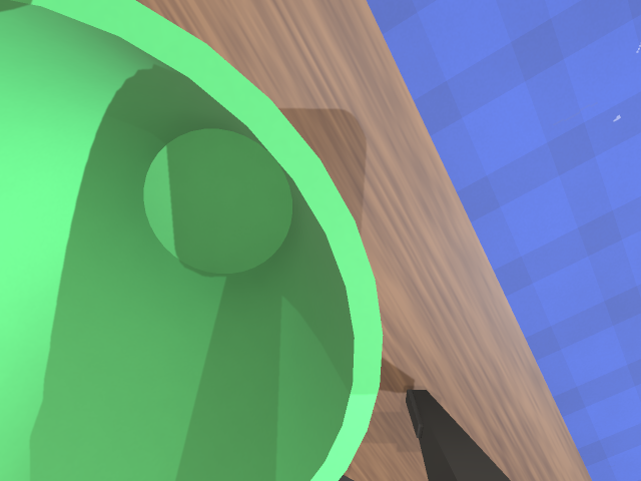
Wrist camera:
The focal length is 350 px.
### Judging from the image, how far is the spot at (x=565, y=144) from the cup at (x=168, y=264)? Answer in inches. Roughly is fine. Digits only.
5

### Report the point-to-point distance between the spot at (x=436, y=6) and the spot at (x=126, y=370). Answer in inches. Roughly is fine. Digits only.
5

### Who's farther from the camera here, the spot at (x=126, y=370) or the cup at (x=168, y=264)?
cup at (x=168, y=264)

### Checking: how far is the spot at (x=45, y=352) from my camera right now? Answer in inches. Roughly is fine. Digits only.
3

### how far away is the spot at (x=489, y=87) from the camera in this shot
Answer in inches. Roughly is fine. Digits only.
4

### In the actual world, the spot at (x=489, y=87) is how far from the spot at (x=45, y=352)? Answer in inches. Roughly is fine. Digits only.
5

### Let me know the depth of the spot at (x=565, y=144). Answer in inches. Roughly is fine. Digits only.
4

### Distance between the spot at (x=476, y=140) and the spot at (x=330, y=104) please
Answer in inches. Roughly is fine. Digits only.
2

